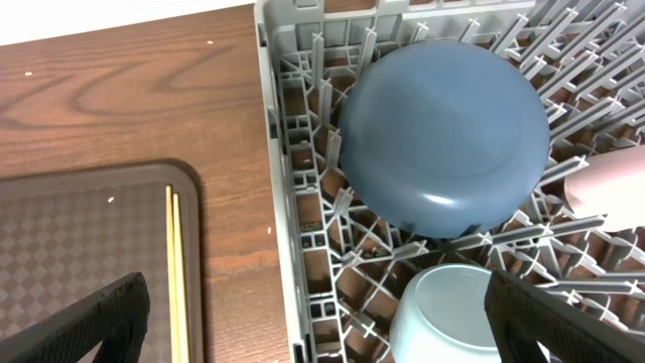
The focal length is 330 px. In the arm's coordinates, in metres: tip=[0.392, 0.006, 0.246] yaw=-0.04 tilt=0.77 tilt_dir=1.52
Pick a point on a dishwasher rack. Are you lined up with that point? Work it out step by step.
Dishwasher rack: at (353, 260)
Where the gripper would land, going straight down: (317, 298)
Gap right in the image ≈ 0.035 m
Gap up in the image ≈ 0.035 m
Image right, in the arm's axes = (cos(yaw), sin(yaw)) = (cos(-0.04), sin(-0.04)) = (0.999, -0.040)
Image up, in the arm's axes = (-sin(yaw), cos(yaw)) = (0.040, 0.999)
Move = gap right × image right + gap up × image up = 0.035 × (0.999, -0.040) + 0.035 × (0.040, 0.999) = (0.036, 0.034) m
Goal = tip + move = (0.392, 0.006) + (0.036, 0.034) = (0.428, 0.040) m
Length of the move = √(0.036² + 0.034²) = 0.050 m
Lined up (within 0.02 m)? 0.050 ≥ 0.02, so no
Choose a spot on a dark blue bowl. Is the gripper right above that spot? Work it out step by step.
Dark blue bowl: at (444, 125)
Where the gripper would land, going straight down: (317, 298)
Gap right in the image ≈ 0.107 m
Gap up in the image ≈ 0.140 m
Image right, in the arm's axes = (cos(yaw), sin(yaw)) = (cos(-0.04), sin(-0.04)) = (0.999, -0.040)
Image up, in the arm's axes = (-sin(yaw), cos(yaw)) = (0.040, 0.999)
Move = gap right × image right + gap up × image up = 0.107 × (0.999, -0.040) + 0.140 × (0.040, 0.999) = (0.112, 0.136) m
Goal = tip + move = (0.392, 0.006) + (0.112, 0.136) = (0.504, 0.142) m
Length of the move = √(0.112² + 0.136²) = 0.176 m
Lined up (within 0.02 m)? 0.176 ≥ 0.02, so no
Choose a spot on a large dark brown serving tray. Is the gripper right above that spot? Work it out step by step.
Large dark brown serving tray: at (84, 218)
Where the gripper would land, going straight down: (317, 298)
Gap right in the image ≈ -0.254 m
Gap up in the image ≈ 0.077 m
Image right, in the arm's axes = (cos(yaw), sin(yaw)) = (cos(-0.04), sin(-0.04)) = (0.999, -0.040)
Image up, in the arm's axes = (-sin(yaw), cos(yaw)) = (0.040, 0.999)
Move = gap right × image right + gap up × image up = -0.254 × (0.999, -0.040) + 0.077 × (0.040, 0.999) = (-0.251, 0.087) m
Goal = tip + move = (0.392, 0.006) + (-0.251, 0.087) = (0.141, 0.093) m
Length of the move = √((-0.251)² + 0.087²) = 0.266 m
Lined up (within 0.02 m)? 0.266 ≥ 0.02, so no
